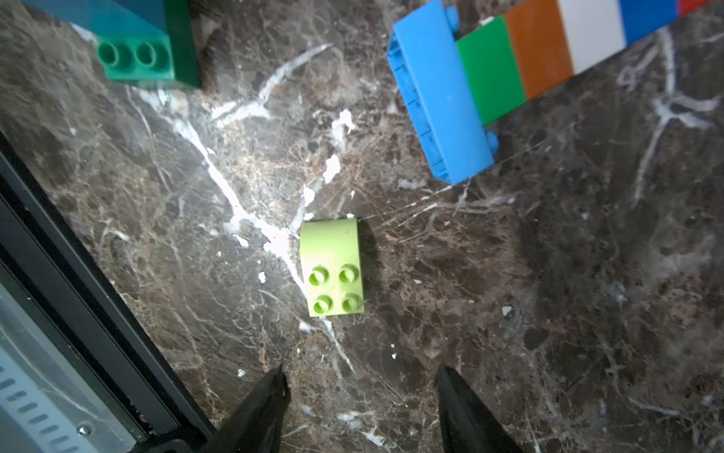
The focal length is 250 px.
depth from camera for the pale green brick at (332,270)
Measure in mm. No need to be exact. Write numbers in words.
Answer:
One hundred thirty-six millimetres.
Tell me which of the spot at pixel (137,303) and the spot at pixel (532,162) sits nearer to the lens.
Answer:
The spot at pixel (532,162).
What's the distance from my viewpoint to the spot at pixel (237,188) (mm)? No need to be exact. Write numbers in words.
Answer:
One hundred forty-five millimetres.
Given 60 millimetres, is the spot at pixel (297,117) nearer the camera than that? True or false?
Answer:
False.
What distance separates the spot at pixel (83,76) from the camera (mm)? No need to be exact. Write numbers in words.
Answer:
One hundred thirty-one millimetres.
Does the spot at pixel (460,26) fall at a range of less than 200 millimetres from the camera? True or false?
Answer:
True.
